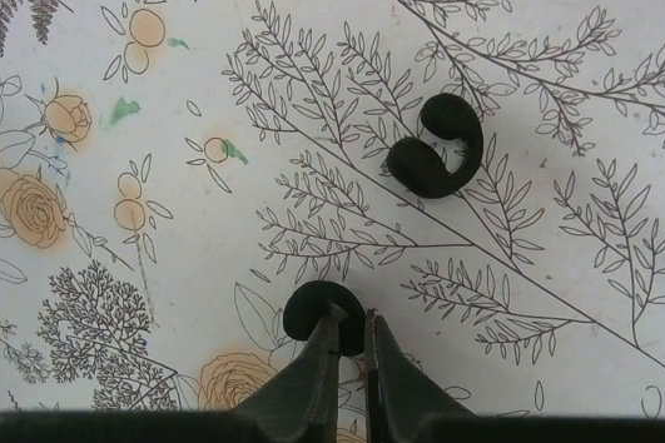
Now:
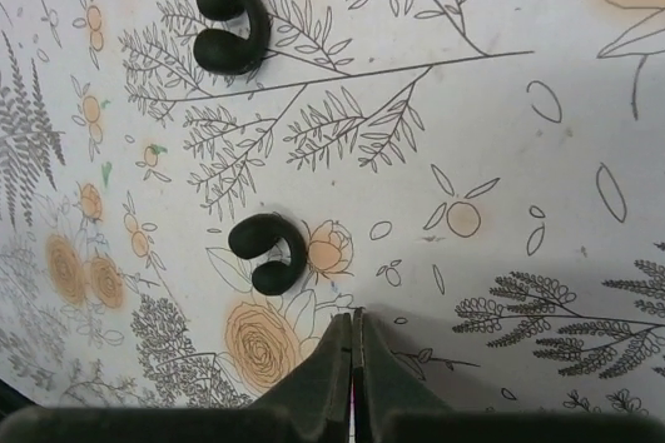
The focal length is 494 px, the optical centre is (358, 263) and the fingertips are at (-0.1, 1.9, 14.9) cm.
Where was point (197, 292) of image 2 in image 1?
[191, 309]
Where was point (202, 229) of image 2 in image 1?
[243, 264]
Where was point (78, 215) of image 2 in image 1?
[30, 113]
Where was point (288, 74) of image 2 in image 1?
[460, 222]
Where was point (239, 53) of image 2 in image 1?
[439, 185]
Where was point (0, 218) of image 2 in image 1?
out of view
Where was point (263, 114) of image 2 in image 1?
[405, 230]
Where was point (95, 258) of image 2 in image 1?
[31, 177]
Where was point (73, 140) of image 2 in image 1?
[82, 31]
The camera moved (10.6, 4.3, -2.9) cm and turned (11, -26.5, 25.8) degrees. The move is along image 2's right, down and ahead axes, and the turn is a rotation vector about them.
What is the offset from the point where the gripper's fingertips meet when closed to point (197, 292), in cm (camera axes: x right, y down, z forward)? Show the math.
Match in image 1: (191, 309)
Lens distortion: small
Without the rotation = (191, 309) rotated by (-11, 26.5, -25.8) degrees = (476, 421)
Parallax in x = 476 - 197 = 279 px
Pixels from centre = 476 - 358 = 118 px
Depth = (focal length * move right - pixels from centre * move ahead) / parallax = (494 * 10.6 - 118 * (-2.9)) / 279 = (5236.4 - (-342.2)) / 279 = 5578.6 / 279 = 20.0 cm
Right of the camera = (x - centre x) * depth / focal length = (197 - 358) * 20.0 / 494 = -6.5 cm
Down from the camera = (y - centre y) * depth / focal length = (292 - 263) * 20.0 / 494 = 1.2 cm
Offset = (right, down, depth) - fingertips = (-6.5, 1.2, 20.0) - (-0.1, 1.9, 14.9) = (-6.4, -0.7, 5.1) cm
Would closing now pinch that exact spot? no
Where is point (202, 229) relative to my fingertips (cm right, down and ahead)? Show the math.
Match in image 1: (243, 264)
Lens distortion: small
Without the rotation = (243, 264) rotated by (-11, 26.5, -25.8) degrees = (503, 358)
Parallax in x = 503 - 202 = 301 px
Pixels from centre = 503 - 358 = 145 px
Depth = (focal length * move right - pixels from centre * move ahead) / parallax = (494 * 10.6 - 145 * (-2.9)) / 301 = (5236.4 - (-420.5)) / 301 = 5656.9 / 301 = 18.8 cm
Right of the camera = (x - centre x) * depth / focal length = (202 - 358) * 18.8 / 494 = -5.9 cm
Down from the camera = (y - centre y) * depth / focal length = (229 - 263) * 18.8 / 494 = -1.3 cm
Offset = (right, down, depth) - fingertips = (-5.9, -1.3, 18.8) - (-0.1, 1.9, 14.9) = (-5.8, -3.2, 3.9) cm
Would closing now pinch that exact spot? no
